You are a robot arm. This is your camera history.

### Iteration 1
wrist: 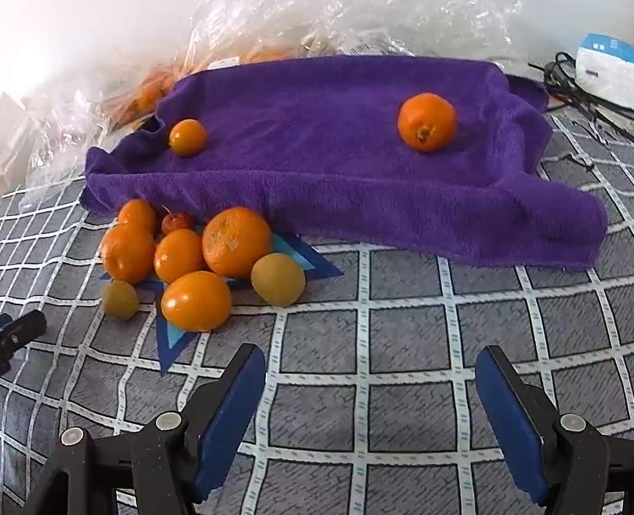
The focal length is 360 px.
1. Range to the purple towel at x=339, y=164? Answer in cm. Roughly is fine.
25
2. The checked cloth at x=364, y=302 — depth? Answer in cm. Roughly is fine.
18

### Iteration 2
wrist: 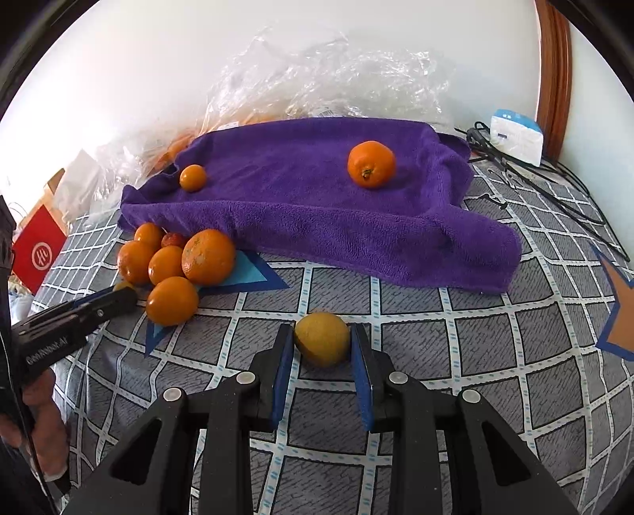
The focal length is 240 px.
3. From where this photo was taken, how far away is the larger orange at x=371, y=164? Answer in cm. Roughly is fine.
18
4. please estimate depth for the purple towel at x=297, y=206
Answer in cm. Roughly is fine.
14
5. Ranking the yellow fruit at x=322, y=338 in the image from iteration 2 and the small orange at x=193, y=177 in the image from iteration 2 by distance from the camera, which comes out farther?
small orange
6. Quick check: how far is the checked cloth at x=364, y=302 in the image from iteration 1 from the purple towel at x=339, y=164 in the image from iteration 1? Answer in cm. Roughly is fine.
11

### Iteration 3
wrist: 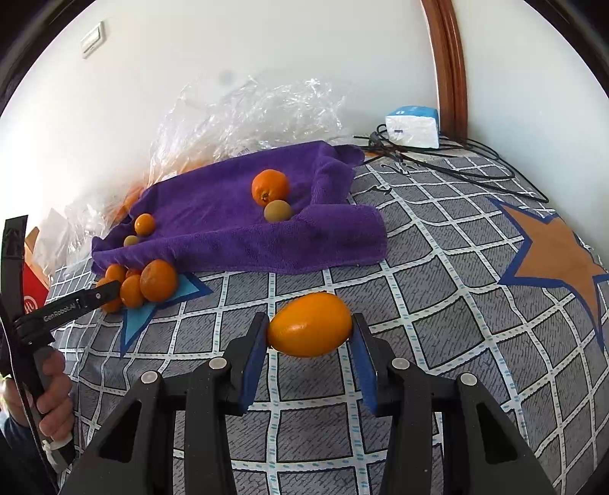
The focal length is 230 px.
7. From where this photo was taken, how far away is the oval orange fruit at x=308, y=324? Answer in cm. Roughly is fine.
10
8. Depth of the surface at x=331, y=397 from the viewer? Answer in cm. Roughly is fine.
11
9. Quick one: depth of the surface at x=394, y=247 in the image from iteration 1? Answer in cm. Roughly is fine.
20
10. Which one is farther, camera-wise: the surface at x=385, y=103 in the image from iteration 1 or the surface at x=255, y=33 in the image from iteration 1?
surface at x=255, y=33 in the image from iteration 1
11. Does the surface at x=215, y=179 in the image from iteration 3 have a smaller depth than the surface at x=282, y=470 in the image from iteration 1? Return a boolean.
False
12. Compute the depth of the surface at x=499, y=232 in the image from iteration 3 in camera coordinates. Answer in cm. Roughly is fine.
16
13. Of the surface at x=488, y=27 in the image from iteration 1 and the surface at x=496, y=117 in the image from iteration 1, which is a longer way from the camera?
surface at x=488, y=27 in the image from iteration 1
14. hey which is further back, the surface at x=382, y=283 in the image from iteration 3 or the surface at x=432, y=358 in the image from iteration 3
surface at x=382, y=283 in the image from iteration 3
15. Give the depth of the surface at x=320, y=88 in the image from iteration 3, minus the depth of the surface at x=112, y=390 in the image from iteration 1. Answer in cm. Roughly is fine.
14
